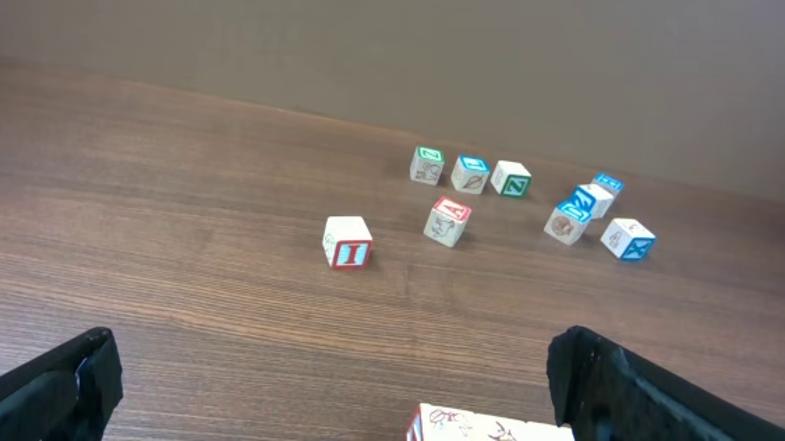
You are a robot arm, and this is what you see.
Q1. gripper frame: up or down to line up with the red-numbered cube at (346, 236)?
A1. Down

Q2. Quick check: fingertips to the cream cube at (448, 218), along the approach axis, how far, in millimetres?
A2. Around 284 millimetres

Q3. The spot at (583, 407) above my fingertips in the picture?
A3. No

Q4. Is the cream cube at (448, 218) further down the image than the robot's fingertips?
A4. No

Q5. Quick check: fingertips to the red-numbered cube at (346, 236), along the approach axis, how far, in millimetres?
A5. Around 229 millimetres

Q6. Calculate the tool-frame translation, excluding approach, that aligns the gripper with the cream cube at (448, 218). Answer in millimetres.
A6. Right: 94 millimetres, then down: 129 millimetres

